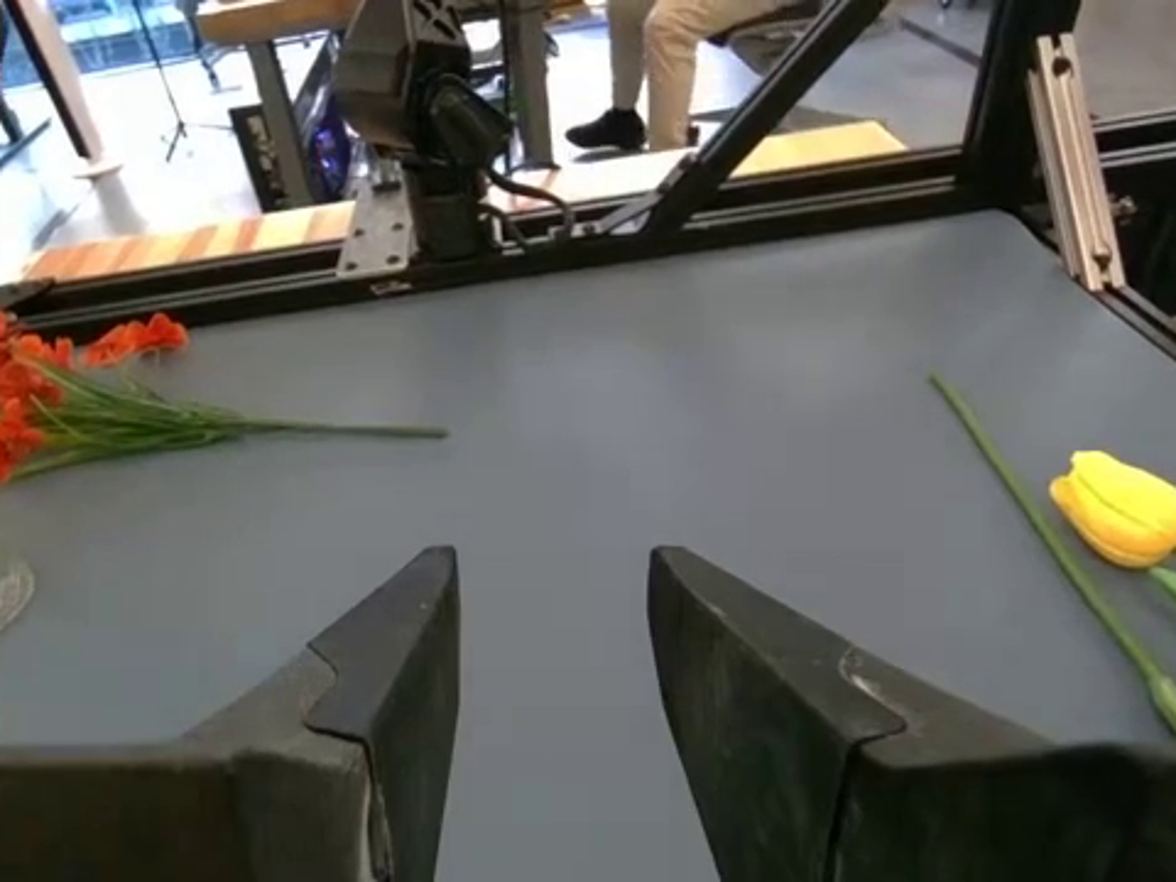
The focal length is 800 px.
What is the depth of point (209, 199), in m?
2.971
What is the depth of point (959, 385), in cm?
40.2
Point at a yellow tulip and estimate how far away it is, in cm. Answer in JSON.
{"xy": [1128, 510], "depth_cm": 29.5}
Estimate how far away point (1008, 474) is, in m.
0.348
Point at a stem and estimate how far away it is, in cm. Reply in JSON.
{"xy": [1086, 586], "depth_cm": 29.9}
